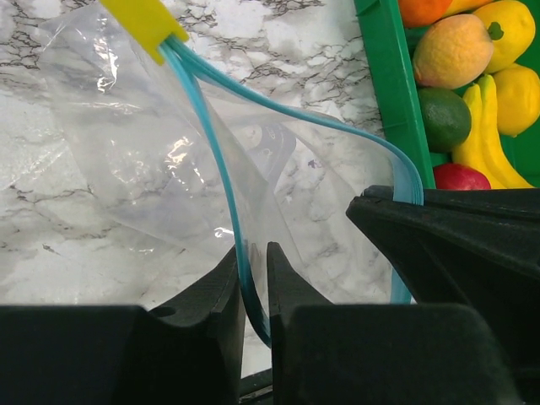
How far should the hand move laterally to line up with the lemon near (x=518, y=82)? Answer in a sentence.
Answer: Measured sideways from the fingers, the position of the lemon near (x=518, y=82) is 11.9 inches to the right.
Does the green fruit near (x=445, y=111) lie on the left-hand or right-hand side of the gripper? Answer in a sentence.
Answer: The side of the gripper that the green fruit near (x=445, y=111) is on is the right.
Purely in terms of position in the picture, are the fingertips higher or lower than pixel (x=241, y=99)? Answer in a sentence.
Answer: The fingertips are lower in the picture.
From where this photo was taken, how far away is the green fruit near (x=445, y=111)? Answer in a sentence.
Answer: The picture puts the green fruit near (x=445, y=111) at a depth of 13.4 inches.
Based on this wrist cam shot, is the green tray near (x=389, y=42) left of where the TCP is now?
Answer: Nope
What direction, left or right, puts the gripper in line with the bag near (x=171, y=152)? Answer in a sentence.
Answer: To line up with the bag, the gripper must shift left.
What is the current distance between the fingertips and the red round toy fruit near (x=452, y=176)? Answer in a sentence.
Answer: The red round toy fruit near (x=452, y=176) lies roughly 11.4 inches from the fingertips.
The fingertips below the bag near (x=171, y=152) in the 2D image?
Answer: Yep.
